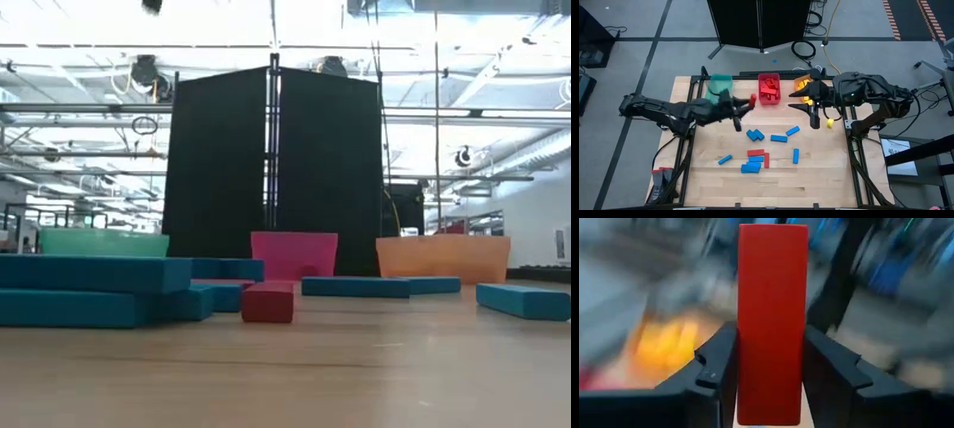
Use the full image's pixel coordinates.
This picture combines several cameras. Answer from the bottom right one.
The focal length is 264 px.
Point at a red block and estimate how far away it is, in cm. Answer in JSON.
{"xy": [771, 321], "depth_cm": 9.1}
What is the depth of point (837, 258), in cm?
61.7
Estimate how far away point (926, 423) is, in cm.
4.0
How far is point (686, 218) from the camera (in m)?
3.221
